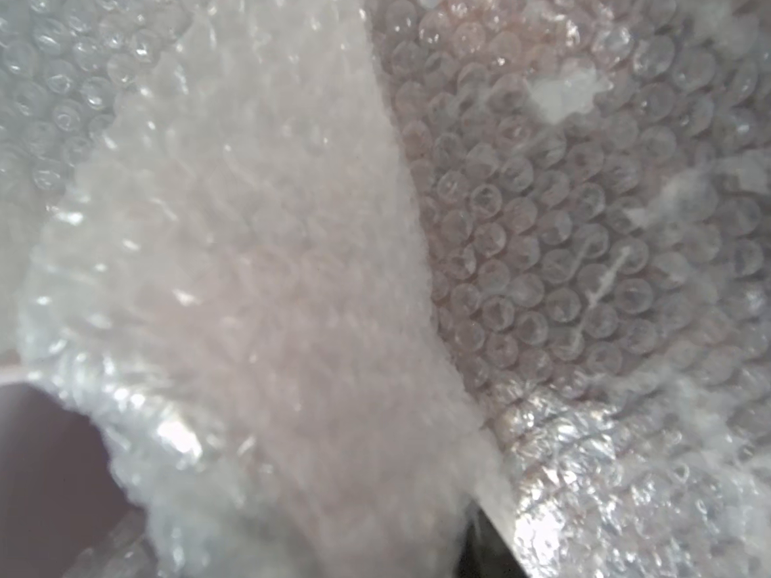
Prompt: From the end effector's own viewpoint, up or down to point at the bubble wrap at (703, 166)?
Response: Up.

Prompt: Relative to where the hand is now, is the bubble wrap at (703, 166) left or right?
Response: Right.

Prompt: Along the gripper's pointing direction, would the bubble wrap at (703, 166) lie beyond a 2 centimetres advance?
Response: Yes.

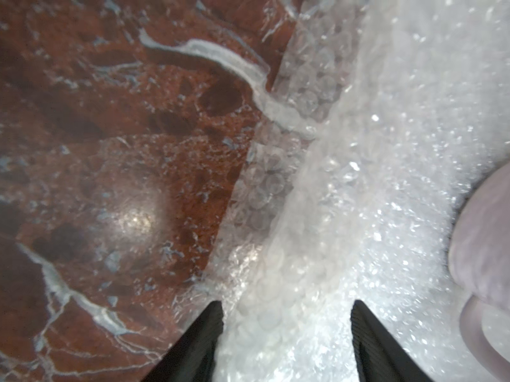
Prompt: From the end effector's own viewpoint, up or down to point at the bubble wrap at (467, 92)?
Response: Up.

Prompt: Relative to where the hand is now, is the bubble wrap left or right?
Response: Right.

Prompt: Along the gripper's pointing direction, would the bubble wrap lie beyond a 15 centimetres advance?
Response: No.

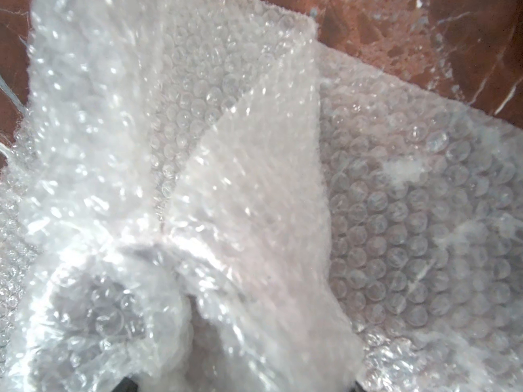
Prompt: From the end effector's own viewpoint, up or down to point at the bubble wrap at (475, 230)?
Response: Up.

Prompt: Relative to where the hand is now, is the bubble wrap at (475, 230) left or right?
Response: Right.

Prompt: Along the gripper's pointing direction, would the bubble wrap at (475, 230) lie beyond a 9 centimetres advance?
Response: No.

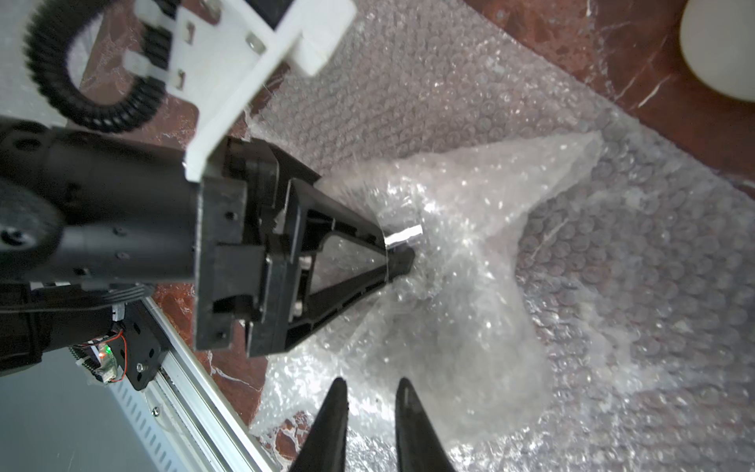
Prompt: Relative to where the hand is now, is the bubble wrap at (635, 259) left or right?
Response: Right.

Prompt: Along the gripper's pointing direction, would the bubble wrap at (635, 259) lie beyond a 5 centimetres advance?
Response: Yes.

